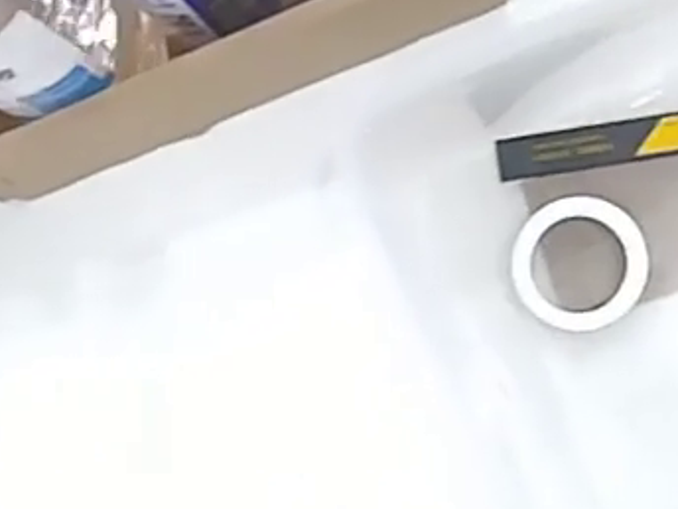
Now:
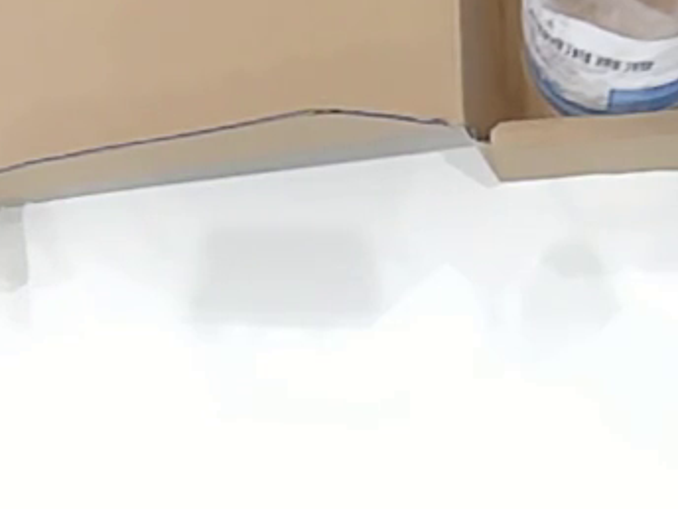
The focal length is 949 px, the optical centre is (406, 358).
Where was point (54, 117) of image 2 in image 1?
out of view
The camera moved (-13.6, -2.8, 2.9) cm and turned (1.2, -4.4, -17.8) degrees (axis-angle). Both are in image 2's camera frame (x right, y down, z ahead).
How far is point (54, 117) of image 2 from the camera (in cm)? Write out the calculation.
Same point in image 1: out of view, so can't triangulate
Depth by eye ≈ 36.5 cm
